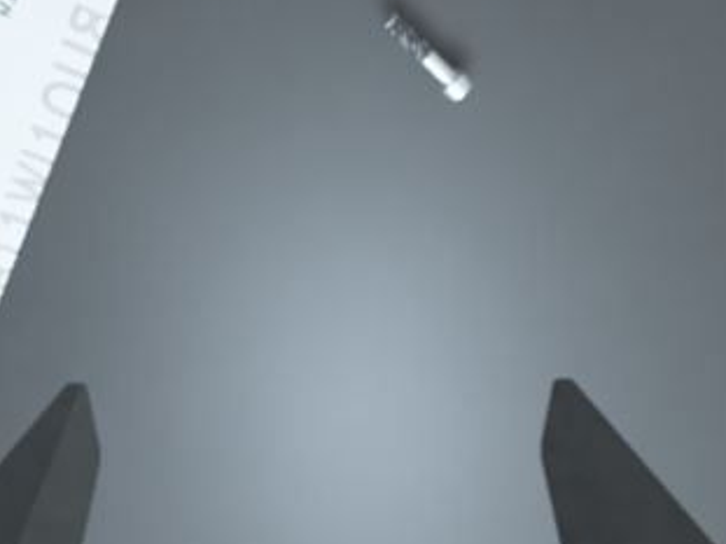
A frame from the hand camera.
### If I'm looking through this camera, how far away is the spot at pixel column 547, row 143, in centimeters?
About 19.5 centimeters.

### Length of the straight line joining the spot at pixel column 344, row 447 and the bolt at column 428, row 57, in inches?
About 4.8 inches.

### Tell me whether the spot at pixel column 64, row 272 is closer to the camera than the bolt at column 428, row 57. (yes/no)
No.

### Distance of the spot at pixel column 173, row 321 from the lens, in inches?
About 8.6 inches.

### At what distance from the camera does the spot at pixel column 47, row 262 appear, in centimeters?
About 20.6 centimeters.

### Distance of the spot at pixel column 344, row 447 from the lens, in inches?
About 9.9 inches.

